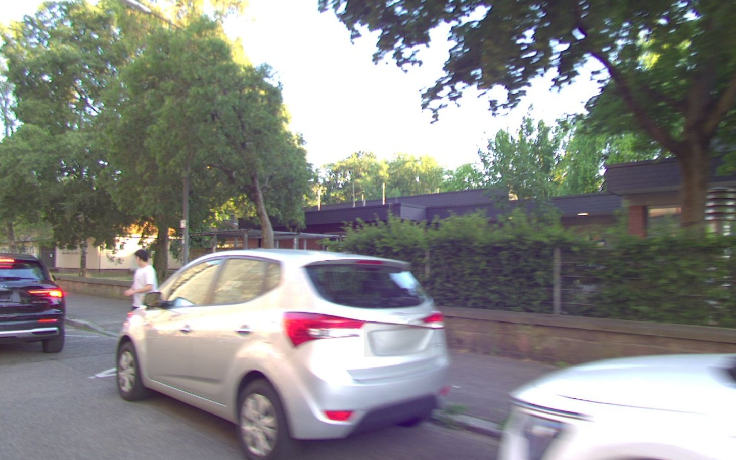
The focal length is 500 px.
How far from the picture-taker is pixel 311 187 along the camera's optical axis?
15.4 metres

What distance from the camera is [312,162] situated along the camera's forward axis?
1745 centimetres

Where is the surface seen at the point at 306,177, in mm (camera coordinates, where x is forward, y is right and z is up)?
(15791, -1862, 1569)

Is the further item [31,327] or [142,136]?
[142,136]

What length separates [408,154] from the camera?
70.5 meters

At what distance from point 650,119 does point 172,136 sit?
10.5 m

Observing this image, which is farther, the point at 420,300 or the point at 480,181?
the point at 480,181

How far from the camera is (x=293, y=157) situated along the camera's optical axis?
1546 cm

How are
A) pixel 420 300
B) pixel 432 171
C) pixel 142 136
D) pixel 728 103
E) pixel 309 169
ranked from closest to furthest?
pixel 420 300
pixel 728 103
pixel 142 136
pixel 309 169
pixel 432 171

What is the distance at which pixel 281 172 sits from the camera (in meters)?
15.9

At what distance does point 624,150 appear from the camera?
118 feet

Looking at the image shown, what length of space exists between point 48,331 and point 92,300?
40.7ft

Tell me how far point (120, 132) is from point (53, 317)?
8.61 m

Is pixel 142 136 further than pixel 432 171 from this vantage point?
No

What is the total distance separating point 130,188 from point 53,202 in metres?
8.51

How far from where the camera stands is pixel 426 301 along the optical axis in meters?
4.20

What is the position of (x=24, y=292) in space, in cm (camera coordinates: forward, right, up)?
(768, -500, -89)

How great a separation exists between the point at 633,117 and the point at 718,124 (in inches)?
42.9

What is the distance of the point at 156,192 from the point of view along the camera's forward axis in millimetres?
14612

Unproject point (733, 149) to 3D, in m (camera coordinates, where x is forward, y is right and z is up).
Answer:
(8.22, 6.21, 1.32)

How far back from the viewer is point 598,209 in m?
17.6

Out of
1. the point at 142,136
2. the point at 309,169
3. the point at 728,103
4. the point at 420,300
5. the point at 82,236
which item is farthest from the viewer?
the point at 82,236

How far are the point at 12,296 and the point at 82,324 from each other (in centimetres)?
481
